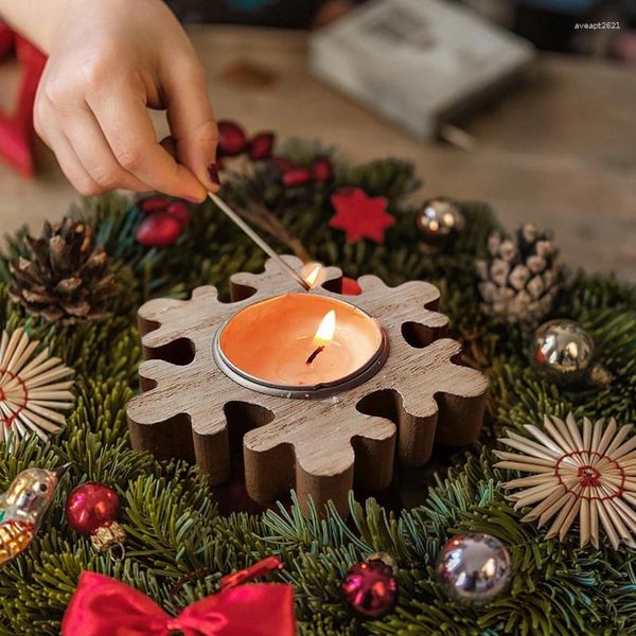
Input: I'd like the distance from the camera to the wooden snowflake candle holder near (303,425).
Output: 48.3 centimetres
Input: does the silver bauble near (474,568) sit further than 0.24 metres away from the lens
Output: Yes
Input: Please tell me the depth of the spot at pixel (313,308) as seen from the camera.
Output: 52.7 centimetres
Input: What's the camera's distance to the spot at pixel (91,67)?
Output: 51.5 centimetres
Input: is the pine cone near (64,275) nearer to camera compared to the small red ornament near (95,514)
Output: No
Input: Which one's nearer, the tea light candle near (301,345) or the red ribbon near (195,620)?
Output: The red ribbon
